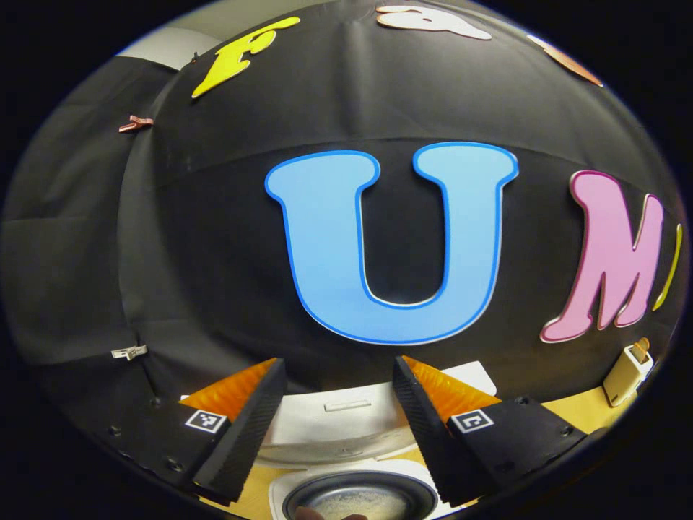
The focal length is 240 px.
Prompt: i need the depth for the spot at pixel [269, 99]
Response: 29.2 cm

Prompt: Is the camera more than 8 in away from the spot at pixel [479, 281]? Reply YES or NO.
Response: YES

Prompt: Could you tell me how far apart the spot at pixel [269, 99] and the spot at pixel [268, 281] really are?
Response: 36.9 cm

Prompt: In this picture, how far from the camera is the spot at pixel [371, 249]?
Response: 31.1 cm

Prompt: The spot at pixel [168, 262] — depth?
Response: 43.2 cm

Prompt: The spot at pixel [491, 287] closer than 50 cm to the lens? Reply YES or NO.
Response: YES

